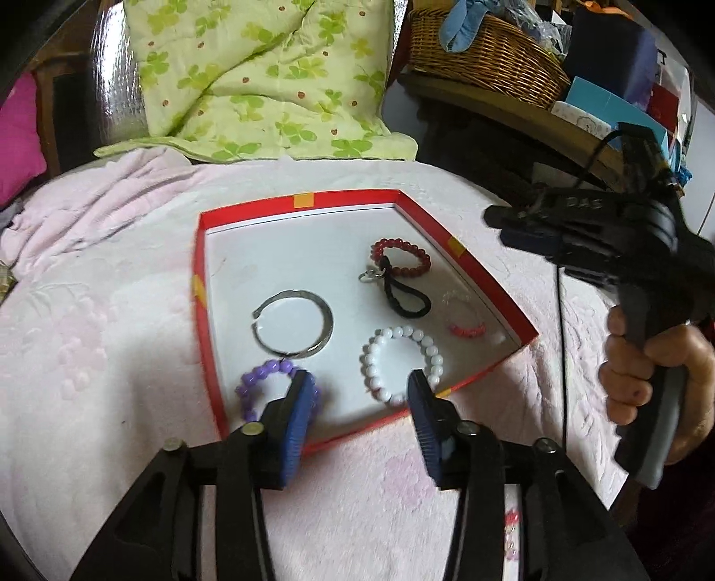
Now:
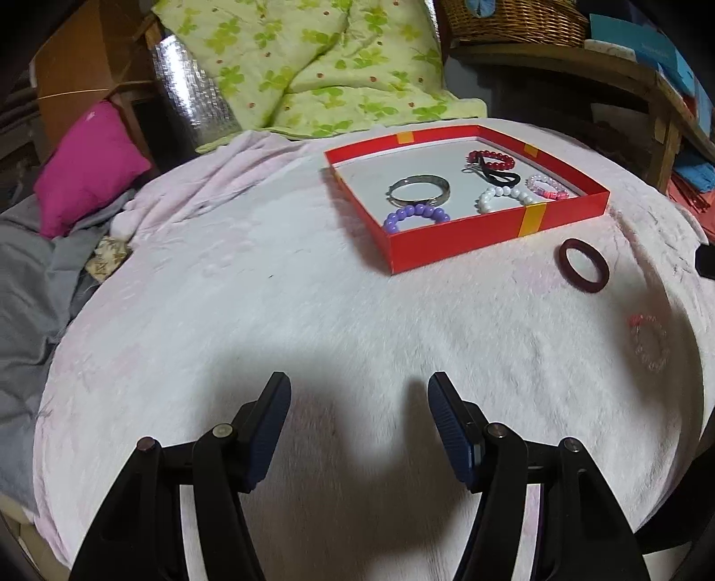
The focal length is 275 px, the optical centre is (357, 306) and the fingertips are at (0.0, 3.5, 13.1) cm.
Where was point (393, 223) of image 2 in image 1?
[247, 389]
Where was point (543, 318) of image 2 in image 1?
[406, 533]
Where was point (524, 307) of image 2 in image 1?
[387, 523]
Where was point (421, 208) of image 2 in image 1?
[288, 365]
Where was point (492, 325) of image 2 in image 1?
[349, 543]
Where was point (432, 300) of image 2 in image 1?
[286, 512]
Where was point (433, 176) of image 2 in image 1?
[317, 296]
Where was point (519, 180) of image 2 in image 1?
[428, 307]
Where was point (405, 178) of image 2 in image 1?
[283, 290]
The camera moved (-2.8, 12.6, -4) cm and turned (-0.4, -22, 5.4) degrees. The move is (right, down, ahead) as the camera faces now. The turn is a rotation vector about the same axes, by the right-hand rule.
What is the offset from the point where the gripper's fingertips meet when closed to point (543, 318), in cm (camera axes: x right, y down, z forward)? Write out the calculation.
Match in image 1: (406, 533)
Lens distortion: too large to triangulate
Estimated depth ≈ 14.1 cm
Right of the camera ≈ 11.4 cm
Down from the camera ≈ 0.7 cm
From the fingertips = (right, down, depth) − fingertips = (11.4, 0.7, 14.1) − (0.0, 3.5, 13.1) = (11.4, -2.8, 1.0) cm
Between the fingers? no
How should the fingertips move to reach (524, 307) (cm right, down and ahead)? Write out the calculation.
Match in image 1: (387, 523)
Lens distortion: too large to triangulate
Estimated depth ≈ 15.0 cm
Right of the camera ≈ 10.5 cm
Down from the camera ≈ 0.1 cm
From the fingertips = (right, down, depth) − fingertips = (10.5, 0.1, 15.0) − (0.0, 3.5, 13.1) = (10.5, -3.4, 1.9) cm
Between the fingers? no
